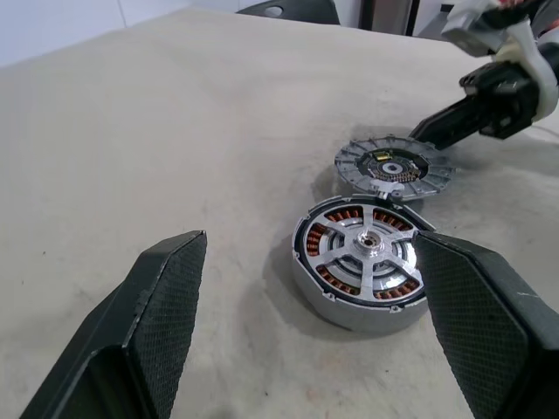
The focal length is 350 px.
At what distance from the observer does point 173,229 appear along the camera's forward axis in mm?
247

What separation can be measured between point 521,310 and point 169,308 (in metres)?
0.069

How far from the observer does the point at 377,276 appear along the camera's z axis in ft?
0.601

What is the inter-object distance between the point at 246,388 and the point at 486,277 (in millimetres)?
127

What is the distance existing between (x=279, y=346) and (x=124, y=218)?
0.504 ft

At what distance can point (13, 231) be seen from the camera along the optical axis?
0.247 meters

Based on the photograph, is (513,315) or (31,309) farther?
(31,309)

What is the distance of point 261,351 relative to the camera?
174 mm

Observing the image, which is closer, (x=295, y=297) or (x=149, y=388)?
(x=149, y=388)

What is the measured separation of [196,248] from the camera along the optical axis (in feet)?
0.321

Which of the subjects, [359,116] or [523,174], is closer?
[523,174]

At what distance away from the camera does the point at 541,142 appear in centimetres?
30.5

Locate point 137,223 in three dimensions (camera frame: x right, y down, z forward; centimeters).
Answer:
(-10.4, 0.8, 25.2)

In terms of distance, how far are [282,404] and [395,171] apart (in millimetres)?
175

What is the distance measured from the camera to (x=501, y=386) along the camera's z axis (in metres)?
0.064

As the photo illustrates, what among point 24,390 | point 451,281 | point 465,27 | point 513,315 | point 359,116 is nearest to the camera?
point 513,315

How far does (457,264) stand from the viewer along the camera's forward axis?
0.262 feet

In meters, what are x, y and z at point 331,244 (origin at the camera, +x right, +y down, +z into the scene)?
(0.031, 0.020, 0.202)

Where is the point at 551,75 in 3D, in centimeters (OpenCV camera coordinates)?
(19.8, -9.9, 24.7)

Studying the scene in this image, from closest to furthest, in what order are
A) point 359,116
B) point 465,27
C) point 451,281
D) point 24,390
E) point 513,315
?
point 513,315 → point 451,281 → point 24,390 → point 465,27 → point 359,116

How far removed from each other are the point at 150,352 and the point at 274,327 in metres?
0.126

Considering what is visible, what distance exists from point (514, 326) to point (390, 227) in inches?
5.99

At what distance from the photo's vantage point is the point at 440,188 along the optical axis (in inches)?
9.31
